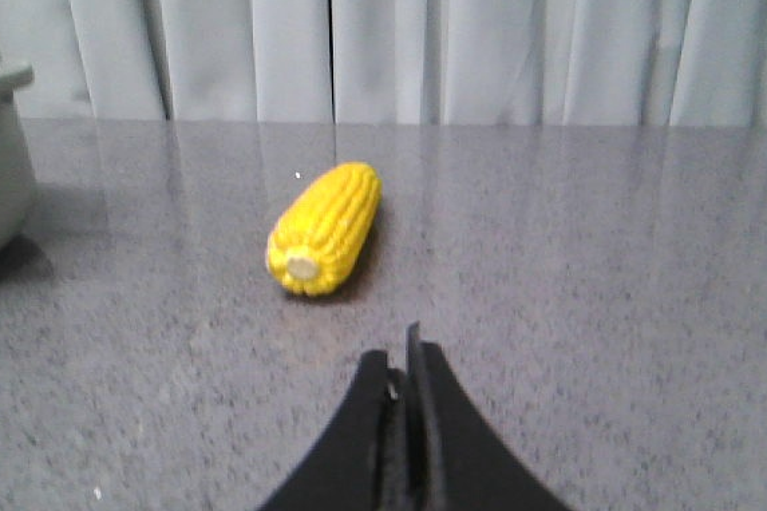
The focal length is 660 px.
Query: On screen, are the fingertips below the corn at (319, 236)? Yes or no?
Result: Yes
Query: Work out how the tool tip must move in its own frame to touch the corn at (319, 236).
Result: Left: 0.044 m / down: 0.066 m / forward: 0.237 m
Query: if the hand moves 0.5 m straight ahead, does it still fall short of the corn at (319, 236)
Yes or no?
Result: No
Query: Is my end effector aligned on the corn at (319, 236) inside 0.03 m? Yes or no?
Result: No
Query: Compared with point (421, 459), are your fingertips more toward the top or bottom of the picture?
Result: Top
